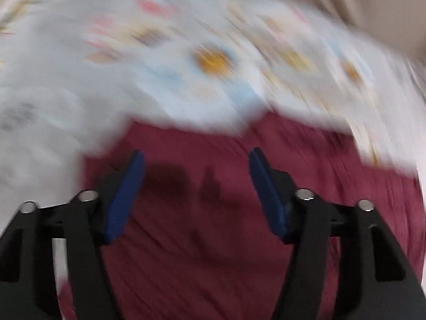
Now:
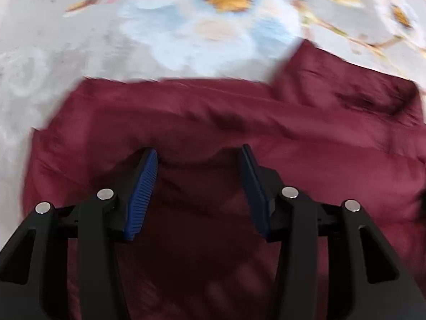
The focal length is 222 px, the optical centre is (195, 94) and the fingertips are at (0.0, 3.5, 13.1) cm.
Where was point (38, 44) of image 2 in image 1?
[66, 85]
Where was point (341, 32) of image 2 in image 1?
[297, 93]
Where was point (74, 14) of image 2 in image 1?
[94, 63]
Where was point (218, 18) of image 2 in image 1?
[205, 81]
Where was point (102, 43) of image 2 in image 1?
[120, 92]
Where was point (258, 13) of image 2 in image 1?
[234, 77]
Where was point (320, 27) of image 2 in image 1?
[280, 89]
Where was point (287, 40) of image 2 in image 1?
[253, 99]
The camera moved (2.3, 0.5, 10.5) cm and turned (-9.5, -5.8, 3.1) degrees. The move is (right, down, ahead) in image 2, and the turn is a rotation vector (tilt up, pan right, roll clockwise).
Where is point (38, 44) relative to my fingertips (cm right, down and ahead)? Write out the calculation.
Same point in image 1: (66, 85)
Lens distortion: too large to triangulate
Depth by eye ≈ 22.4 cm
Right of the camera ≈ -20.0 cm
Down from the camera ≈ -6.4 cm
Offset = (right, down, depth) - fingertips = (-20.0, -6.4, 22.4) - (0.0, 3.5, 13.1) = (-20.0, -9.9, 9.3) cm
Would closing now pinch that exact spot? no
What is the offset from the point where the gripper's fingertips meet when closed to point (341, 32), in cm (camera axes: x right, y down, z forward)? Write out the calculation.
Same point in image 1: (297, 93)
Lens distortion: too large to triangulate
Depth by eye ≈ 23.5 cm
Right of the camera ≈ 19.2 cm
Down from the camera ≈ -8.1 cm
Offset = (right, down, depth) - fingertips = (19.2, -8.1, 23.5) - (0.0, 3.5, 13.1) = (19.2, -11.6, 10.4) cm
Would closing now pinch that exact spot? no
